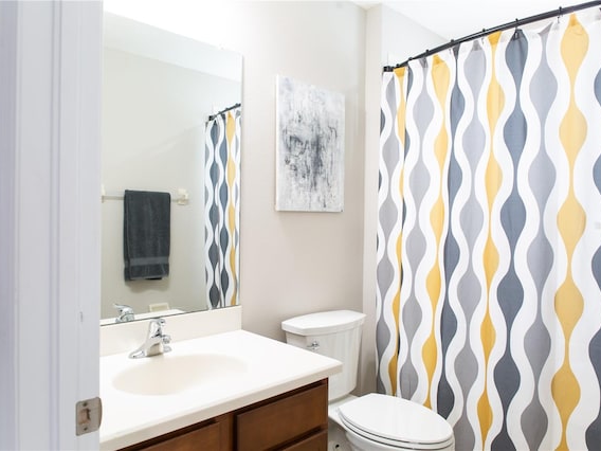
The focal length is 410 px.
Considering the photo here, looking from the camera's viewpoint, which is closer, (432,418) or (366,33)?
(432,418)

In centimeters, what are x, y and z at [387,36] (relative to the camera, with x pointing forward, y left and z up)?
(228, -48, 104)

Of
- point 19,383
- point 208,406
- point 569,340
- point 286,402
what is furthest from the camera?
point 569,340

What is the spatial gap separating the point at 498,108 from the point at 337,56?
857mm

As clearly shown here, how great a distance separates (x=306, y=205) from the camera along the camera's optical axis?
199cm

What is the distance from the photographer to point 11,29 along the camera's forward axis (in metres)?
0.56

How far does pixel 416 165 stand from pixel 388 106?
372 mm

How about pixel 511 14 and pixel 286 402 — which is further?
pixel 511 14

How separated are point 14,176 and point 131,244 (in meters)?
0.97

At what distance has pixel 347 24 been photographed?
2.21 metres

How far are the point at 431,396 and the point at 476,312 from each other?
18.5 inches

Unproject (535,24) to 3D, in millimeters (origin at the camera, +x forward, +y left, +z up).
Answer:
(2211, -1247, 1063)

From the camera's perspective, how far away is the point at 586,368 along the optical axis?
1.51 metres

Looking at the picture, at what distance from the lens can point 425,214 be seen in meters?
1.99

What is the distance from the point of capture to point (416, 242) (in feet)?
6.62

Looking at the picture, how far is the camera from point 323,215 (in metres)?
2.11

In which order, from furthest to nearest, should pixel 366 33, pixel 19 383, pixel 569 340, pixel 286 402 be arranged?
pixel 366 33 → pixel 569 340 → pixel 286 402 → pixel 19 383

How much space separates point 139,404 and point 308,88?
5.04 ft

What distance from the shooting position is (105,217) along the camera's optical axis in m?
1.43

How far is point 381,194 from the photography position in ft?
7.22

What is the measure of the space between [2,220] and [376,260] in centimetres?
191

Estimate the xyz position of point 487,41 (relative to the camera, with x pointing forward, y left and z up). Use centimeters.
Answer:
(178, -80, 79)

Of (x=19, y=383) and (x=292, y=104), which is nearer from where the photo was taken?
(x=19, y=383)
